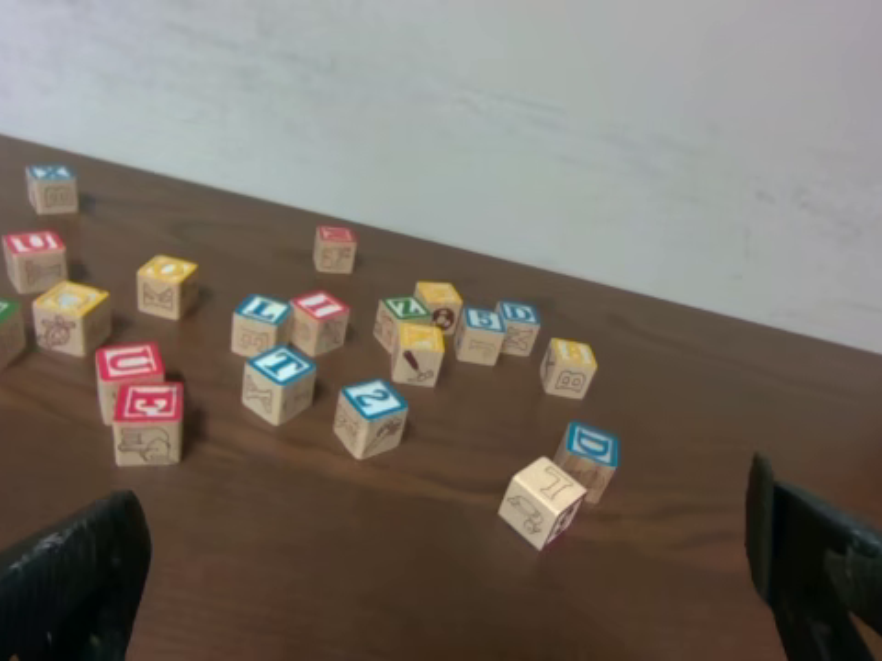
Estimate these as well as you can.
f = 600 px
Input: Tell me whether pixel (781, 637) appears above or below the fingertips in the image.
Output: below
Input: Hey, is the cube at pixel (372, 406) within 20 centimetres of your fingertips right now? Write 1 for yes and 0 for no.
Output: 0
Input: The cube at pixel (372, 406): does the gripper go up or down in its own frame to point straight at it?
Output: down
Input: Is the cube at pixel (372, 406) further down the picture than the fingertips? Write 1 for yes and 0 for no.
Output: 0
